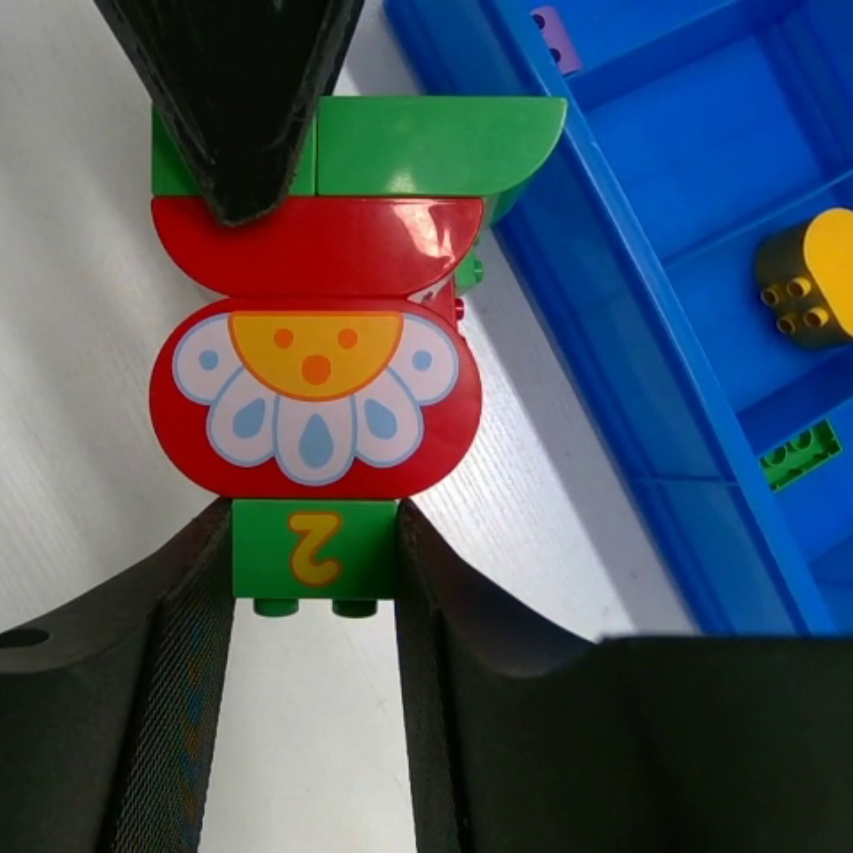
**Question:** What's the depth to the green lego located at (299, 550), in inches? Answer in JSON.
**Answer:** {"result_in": 5.2}

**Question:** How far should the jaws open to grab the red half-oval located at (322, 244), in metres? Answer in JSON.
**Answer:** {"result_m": 0.018}

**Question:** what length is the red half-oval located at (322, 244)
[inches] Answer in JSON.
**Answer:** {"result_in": 2.2}

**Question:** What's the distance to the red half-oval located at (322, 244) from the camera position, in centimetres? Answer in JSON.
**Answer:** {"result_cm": 13.0}

